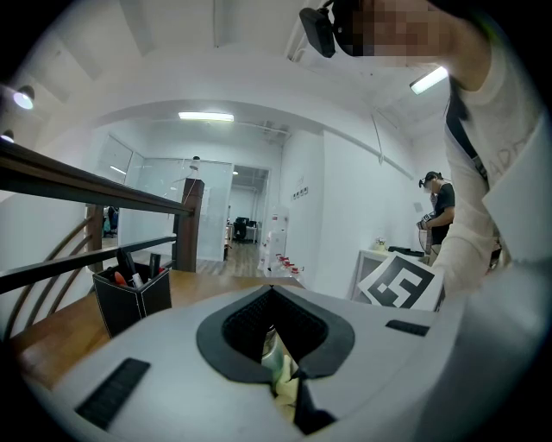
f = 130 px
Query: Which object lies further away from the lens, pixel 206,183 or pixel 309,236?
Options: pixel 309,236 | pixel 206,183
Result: pixel 206,183
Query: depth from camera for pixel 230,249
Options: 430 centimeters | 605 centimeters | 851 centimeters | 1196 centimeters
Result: 430 centimeters
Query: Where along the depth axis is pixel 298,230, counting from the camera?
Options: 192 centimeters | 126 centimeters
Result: 192 centimeters
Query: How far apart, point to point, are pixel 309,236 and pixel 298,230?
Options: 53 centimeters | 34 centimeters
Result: 34 centimeters
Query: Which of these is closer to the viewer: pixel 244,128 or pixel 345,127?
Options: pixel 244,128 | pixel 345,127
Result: pixel 345,127
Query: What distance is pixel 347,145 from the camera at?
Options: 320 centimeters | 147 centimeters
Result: 147 centimeters
